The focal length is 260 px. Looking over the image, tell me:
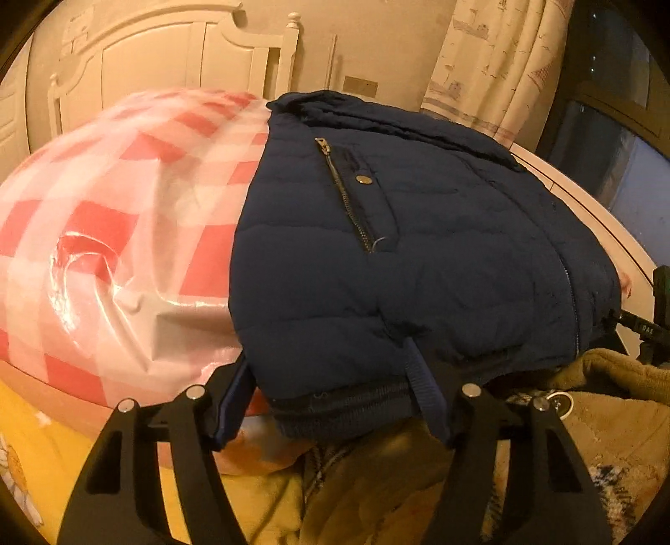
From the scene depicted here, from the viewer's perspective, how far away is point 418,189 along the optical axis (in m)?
0.192

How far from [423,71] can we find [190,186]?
144.4 centimetres

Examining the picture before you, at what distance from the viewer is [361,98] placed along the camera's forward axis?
1109mm

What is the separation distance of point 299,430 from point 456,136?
18.03 inches

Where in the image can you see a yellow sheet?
(34, 440)

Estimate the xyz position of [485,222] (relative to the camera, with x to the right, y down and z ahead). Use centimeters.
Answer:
(11.9, -4.3, 17.5)

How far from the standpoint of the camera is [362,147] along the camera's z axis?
251 millimetres

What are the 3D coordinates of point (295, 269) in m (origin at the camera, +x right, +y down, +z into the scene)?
(-0.017, -0.003, 0.111)

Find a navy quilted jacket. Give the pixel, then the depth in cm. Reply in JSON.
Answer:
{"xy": [419, 260], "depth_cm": 12.8}

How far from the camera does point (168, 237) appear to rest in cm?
12.7

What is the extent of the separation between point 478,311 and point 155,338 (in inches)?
6.17

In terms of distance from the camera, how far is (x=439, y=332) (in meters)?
0.107

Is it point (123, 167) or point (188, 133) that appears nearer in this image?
point (123, 167)

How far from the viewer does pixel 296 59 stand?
35.75 inches

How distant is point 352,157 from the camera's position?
216 mm

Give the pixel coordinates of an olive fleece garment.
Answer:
(607, 386)

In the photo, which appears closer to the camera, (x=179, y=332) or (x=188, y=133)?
(x=179, y=332)

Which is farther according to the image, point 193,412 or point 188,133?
point 188,133

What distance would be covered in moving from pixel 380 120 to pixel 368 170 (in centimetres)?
19.9

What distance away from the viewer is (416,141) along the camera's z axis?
0.319 m
